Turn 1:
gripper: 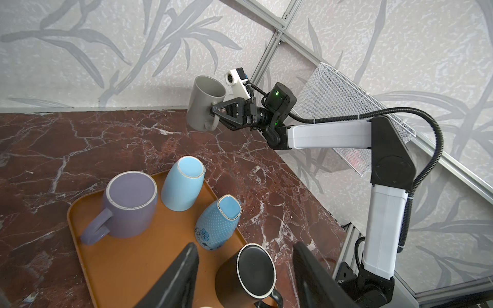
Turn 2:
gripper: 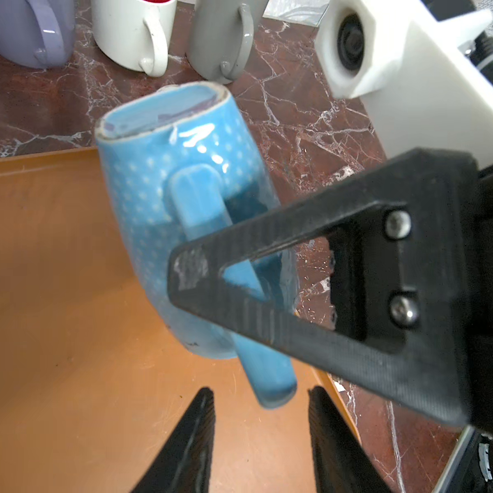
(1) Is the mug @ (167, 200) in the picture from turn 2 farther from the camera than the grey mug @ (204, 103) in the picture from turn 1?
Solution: no
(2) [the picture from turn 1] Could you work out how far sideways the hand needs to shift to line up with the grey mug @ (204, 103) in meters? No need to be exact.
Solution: left: 0.10 m
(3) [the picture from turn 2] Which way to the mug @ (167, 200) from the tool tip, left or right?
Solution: left
